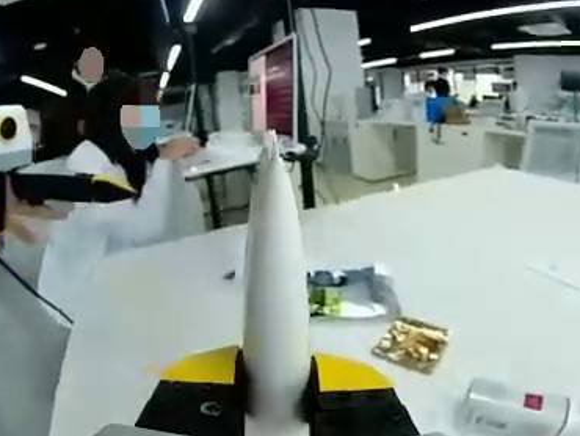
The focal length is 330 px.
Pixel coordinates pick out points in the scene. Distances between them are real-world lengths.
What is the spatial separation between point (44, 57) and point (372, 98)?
513.3 cm

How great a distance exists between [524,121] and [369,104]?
2.559 metres

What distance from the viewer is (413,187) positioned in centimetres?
82.7

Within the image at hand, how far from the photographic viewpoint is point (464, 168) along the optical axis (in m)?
2.510

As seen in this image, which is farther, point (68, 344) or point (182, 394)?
point (68, 344)

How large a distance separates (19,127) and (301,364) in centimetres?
32.9

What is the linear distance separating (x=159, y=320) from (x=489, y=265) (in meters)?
0.441

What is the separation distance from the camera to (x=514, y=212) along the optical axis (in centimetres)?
57.3

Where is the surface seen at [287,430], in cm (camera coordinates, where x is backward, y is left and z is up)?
(-8.9, 0.0, -6.7)

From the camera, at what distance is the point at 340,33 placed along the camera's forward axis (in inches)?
175.31

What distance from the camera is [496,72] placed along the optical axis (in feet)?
15.038

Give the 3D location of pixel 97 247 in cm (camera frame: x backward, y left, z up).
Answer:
(-76.7, 50.3, -8.2)

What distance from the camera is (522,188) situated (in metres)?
0.720

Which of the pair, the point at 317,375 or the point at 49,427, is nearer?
the point at 317,375

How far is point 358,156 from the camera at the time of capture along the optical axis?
13.417ft

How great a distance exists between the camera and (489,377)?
225 mm

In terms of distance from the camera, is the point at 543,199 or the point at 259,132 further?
the point at 259,132
